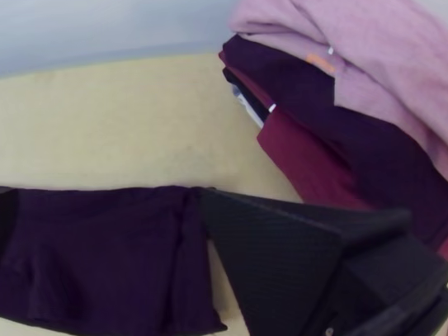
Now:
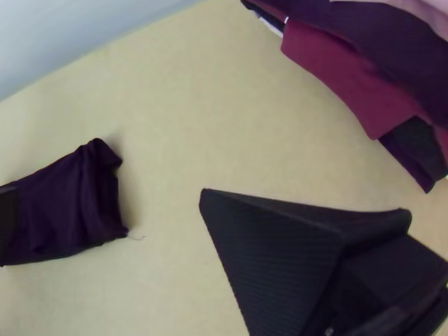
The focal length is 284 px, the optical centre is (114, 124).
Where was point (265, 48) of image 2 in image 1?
[230, 127]
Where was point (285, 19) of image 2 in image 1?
[270, 106]
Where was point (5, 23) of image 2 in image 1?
out of view
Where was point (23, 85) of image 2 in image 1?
out of view
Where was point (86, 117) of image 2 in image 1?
[8, 144]
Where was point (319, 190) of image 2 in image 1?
hidden
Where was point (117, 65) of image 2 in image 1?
[58, 97]
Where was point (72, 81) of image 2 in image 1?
[4, 98]
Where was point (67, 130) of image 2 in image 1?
out of view
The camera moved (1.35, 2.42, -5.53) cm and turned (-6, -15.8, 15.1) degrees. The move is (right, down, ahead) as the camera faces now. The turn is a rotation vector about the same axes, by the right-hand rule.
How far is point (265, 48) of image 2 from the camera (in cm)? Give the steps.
Same point in image 1: (230, 127)
Lens distortion: too large to triangulate
Estimated depth ≈ 32.1 cm
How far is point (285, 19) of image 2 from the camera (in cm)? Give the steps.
Same point in image 1: (270, 106)
Lens distortion: too large to triangulate
Estimated depth ≈ 23.4 cm
